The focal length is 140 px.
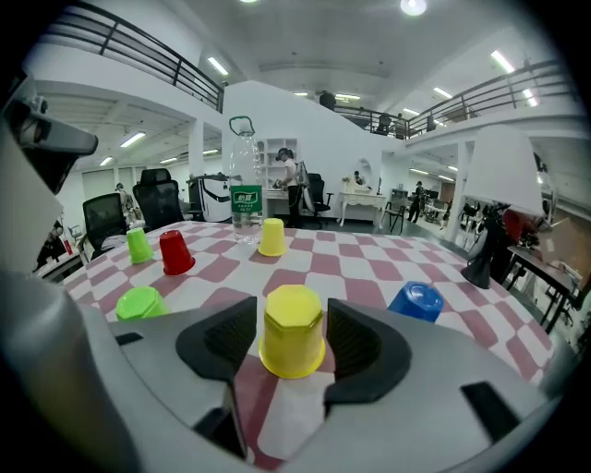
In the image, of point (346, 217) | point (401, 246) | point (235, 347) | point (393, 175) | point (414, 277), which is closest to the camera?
point (235, 347)

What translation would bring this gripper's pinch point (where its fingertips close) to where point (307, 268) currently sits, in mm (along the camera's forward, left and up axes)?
(182, -38, -23)

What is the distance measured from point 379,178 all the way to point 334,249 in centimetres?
349.5

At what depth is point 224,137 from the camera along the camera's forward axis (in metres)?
2.968

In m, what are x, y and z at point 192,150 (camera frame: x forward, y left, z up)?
(2.338, 2.111, 1.746)

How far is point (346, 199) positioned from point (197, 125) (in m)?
3.581

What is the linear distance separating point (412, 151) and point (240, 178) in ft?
18.952

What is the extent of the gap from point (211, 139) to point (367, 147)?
16.829ft

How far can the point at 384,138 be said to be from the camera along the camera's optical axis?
3.732 metres

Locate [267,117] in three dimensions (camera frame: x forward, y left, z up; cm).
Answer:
(268.6, 57.7, 266.3)

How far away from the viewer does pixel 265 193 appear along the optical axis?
2.816 metres

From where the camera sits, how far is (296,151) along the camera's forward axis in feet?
9.233

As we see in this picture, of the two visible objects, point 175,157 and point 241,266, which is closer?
point 241,266

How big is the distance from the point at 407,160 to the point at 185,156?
953.8 cm

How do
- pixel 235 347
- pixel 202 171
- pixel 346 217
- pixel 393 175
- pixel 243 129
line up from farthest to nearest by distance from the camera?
pixel 393 175 > pixel 346 217 > pixel 202 171 > pixel 243 129 > pixel 235 347

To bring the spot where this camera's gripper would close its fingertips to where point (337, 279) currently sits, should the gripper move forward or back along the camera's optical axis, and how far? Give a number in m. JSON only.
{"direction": "forward", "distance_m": 0.146}

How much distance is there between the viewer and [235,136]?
2917mm

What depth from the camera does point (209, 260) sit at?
293 millimetres

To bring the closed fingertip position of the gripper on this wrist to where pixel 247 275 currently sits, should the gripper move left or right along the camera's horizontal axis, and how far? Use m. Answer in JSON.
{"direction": "left", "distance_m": 0.078}

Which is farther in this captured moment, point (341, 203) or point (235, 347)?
point (341, 203)

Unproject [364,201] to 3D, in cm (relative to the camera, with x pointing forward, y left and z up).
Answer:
(282.9, -157.8, 67.1)

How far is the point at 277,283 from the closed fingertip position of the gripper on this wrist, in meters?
0.141

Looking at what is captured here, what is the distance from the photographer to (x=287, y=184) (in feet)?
7.383

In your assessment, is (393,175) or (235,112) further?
(393,175)

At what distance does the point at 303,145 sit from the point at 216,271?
3318 millimetres

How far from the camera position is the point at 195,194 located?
2166 mm

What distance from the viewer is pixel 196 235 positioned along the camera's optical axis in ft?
1.430
